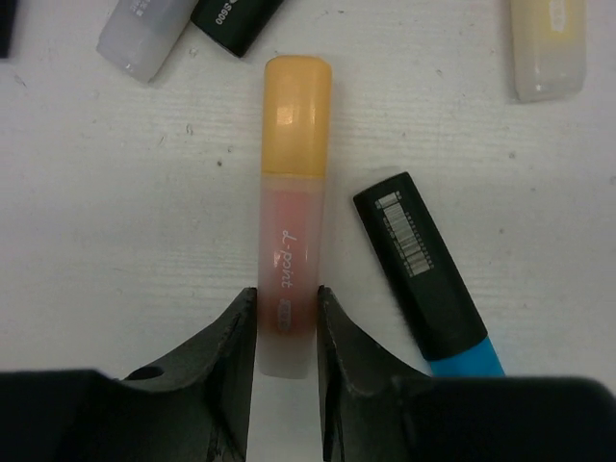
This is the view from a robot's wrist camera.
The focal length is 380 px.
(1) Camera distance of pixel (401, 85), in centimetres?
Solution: about 14.7 cm
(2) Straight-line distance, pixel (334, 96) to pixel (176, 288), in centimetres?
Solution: about 10.5 cm
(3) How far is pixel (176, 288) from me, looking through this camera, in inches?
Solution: about 6.4 in
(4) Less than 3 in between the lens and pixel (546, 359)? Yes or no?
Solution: no
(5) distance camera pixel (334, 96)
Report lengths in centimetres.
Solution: about 14.9 cm
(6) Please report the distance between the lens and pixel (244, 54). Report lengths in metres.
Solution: about 0.146 m
